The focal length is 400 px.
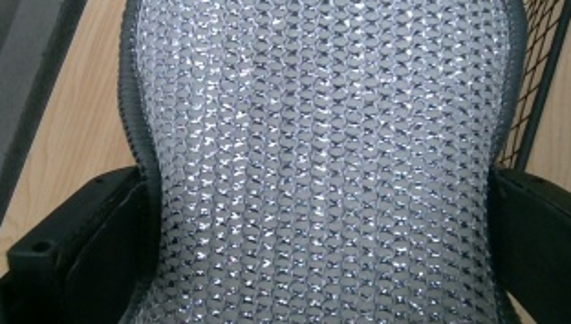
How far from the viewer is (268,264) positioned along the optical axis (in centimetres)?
7.8

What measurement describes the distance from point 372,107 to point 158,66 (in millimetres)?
46

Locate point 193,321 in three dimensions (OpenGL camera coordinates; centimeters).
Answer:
(-1.8, -3.2, -7.8)

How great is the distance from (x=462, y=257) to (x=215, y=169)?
5.3cm

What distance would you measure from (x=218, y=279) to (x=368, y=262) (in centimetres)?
3.0

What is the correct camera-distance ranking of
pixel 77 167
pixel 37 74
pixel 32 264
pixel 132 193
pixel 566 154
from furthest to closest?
pixel 37 74, pixel 77 167, pixel 566 154, pixel 132 193, pixel 32 264

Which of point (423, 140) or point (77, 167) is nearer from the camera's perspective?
point (423, 140)

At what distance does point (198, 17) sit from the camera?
0.278 feet

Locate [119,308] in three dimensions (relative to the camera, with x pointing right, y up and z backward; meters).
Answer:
(-0.032, -0.028, -0.075)

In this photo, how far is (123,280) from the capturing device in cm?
7.6

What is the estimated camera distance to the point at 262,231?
0.08 m

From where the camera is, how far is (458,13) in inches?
3.36

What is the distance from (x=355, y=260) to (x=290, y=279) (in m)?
0.01

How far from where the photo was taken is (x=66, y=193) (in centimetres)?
32.0

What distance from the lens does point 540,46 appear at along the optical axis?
22.7 centimetres

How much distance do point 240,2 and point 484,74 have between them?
0.176 feet

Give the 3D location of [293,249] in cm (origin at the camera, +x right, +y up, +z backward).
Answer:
(0.2, -1.7, -7.9)

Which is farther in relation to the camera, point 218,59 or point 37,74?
point 37,74

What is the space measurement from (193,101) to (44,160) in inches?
12.35

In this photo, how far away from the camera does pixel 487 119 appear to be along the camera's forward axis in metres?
0.09

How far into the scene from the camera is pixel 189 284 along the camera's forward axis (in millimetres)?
79

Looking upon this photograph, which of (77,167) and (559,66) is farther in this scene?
(77,167)

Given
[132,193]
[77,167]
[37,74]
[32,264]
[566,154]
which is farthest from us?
[37,74]
